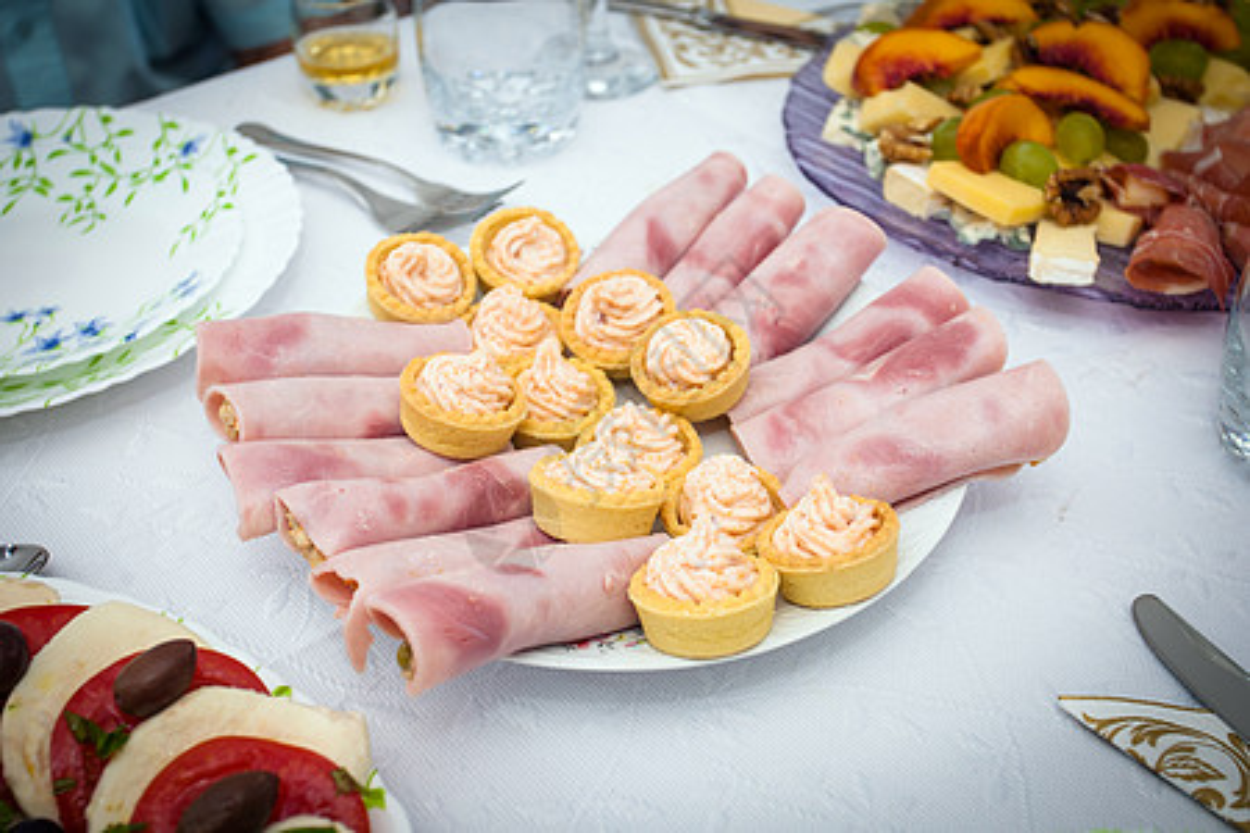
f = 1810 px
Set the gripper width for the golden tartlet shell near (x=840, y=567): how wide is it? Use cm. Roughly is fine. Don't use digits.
four centimetres
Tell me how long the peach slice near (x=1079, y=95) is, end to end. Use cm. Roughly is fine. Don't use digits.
six centimetres
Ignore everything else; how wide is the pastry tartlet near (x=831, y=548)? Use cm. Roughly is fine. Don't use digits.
four centimetres
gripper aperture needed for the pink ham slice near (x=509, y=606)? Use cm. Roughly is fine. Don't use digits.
three centimetres
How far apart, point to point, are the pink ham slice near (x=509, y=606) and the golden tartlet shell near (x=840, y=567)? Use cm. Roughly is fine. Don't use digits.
eleven centimetres
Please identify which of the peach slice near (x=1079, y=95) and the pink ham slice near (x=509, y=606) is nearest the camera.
the pink ham slice
